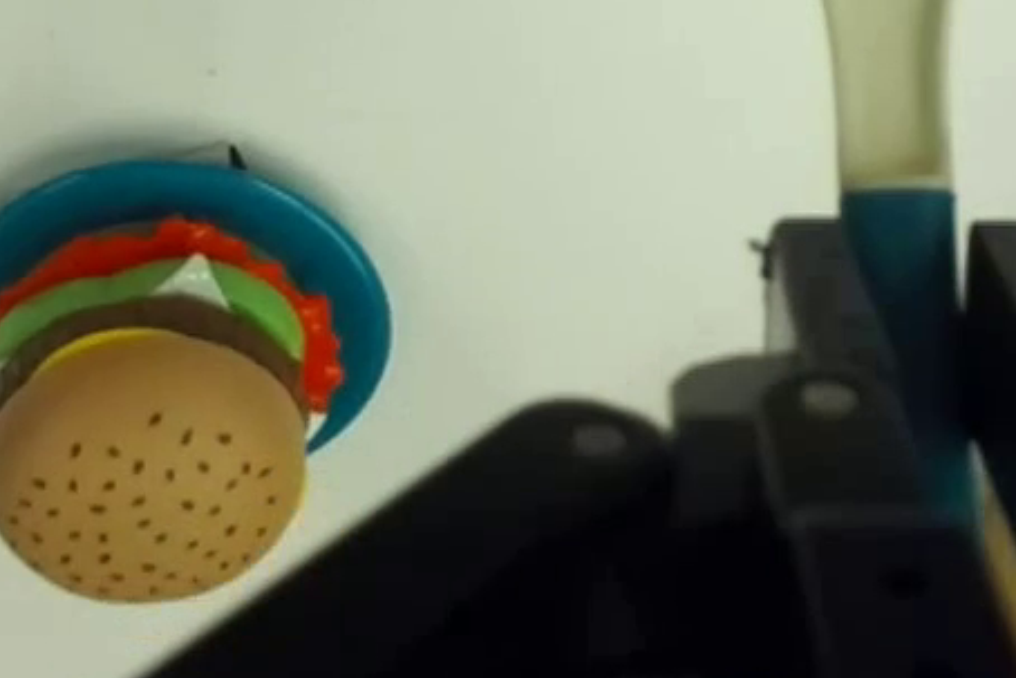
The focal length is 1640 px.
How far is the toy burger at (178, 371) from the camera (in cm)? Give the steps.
True size ~ 9.3 cm
Opposite edges: (129, 161), (227, 579)
Apparent size = sqrt((227 - 129)**2 + (579 - 161)**2) = 429 px
Depth = focal length * true size / apparent size = 1640 * 9.3 / 429 = 35.6 cm
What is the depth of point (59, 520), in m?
0.337
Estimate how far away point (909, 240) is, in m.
0.169
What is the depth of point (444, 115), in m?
0.376
